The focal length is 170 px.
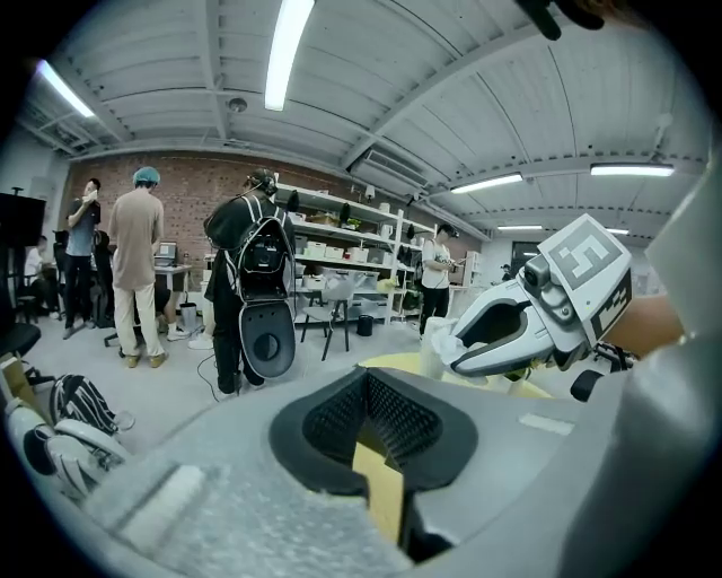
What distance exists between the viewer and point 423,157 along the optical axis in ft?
7.691

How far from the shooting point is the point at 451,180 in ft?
9.307

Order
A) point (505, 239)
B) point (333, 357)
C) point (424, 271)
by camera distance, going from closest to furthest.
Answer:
1. point (333, 357)
2. point (424, 271)
3. point (505, 239)

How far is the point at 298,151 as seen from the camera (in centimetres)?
242.4

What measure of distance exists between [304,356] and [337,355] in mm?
359

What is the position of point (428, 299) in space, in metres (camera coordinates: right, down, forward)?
(0.857, 0.184, 2.187)

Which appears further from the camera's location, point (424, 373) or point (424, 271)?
point (424, 271)

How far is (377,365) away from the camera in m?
0.461

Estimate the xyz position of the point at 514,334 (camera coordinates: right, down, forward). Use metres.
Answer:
(0.151, 0.049, 0.134)

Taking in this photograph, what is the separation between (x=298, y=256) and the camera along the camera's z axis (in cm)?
202.3

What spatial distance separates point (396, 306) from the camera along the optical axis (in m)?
3.085

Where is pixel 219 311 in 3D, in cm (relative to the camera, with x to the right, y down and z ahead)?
(-87.2, 15.2, 84.5)

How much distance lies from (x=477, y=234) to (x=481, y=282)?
1844 millimetres

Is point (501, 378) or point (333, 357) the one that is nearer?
point (501, 378)

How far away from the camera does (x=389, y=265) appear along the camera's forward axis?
278.8 centimetres

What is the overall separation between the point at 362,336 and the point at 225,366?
1.662 meters

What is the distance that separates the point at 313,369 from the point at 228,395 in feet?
2.442

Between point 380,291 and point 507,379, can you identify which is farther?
point 380,291

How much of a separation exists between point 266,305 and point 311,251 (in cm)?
131.6

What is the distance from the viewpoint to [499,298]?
16.9 centimetres

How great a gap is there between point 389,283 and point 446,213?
2.534 metres

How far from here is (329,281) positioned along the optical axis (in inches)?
86.50

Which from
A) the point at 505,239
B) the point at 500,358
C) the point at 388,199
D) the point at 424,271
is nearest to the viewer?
the point at 500,358
